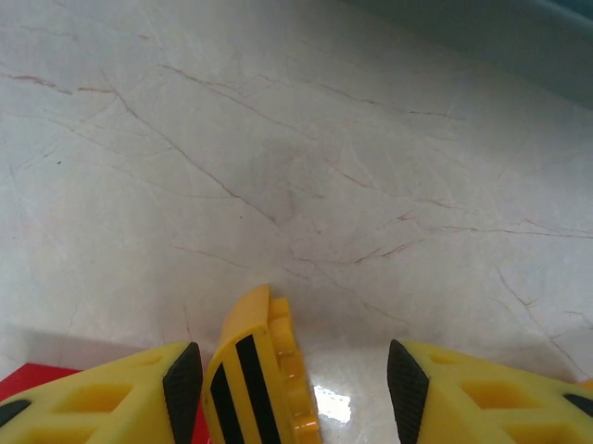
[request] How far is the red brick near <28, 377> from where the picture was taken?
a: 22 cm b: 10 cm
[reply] b
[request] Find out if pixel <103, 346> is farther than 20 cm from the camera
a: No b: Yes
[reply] a
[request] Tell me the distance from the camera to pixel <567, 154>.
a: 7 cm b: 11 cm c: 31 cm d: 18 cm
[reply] b
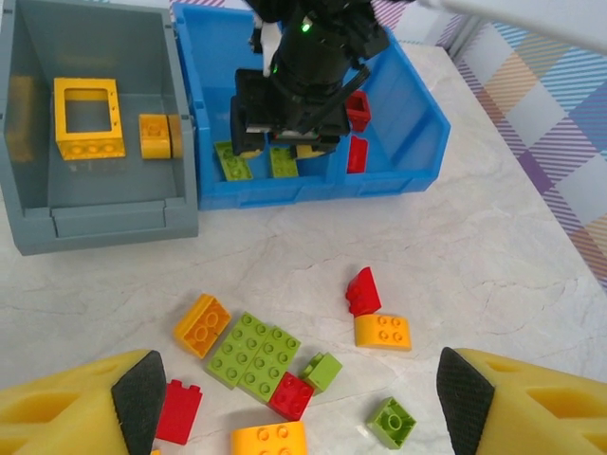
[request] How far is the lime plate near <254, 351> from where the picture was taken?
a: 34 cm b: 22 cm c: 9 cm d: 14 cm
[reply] a
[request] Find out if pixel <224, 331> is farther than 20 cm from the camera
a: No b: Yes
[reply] b
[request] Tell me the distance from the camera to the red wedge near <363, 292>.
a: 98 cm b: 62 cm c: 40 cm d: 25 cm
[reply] c
